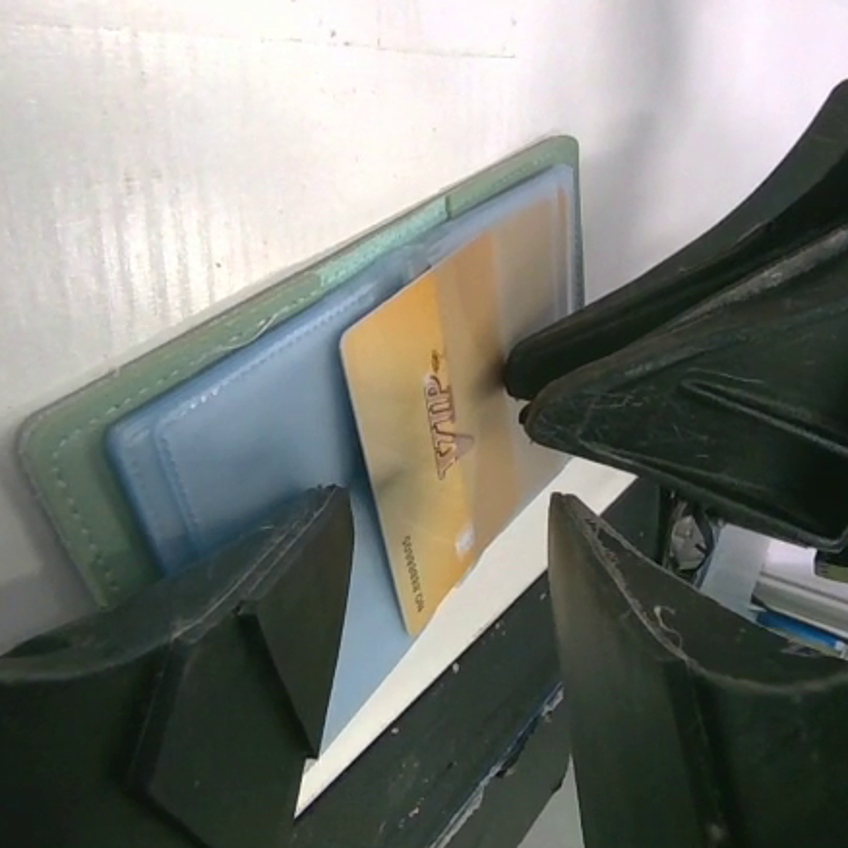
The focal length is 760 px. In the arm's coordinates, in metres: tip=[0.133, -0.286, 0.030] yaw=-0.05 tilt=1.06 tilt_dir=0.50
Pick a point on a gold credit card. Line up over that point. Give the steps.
Gold credit card: at (448, 430)
Where the gripper would land: (366, 473)
Offset right in the picture ≈ 0.029 m
Offset up in the picture ≈ -0.001 m
Picture right, in the arm's axes = (cos(yaw), sin(yaw)) = (cos(-0.05), sin(-0.05)) = (0.999, -0.050)
Picture up, in the arm's axes = (-sin(yaw), cos(yaw)) = (0.050, 0.999)
Move = offset right · picture right + offset up · picture up = 0.029 · (0.999, -0.050) + (-0.001) · (0.050, 0.999) = (0.029, -0.002) m
Goal = tip + move = (0.133, -0.286) + (0.029, -0.002) = (0.162, -0.288) m
Distance to move = √(0.029² + (-0.002)²) = 0.029 m
Lined up already (within 0.02 m)? 0.029 ≥ 0.02, so no
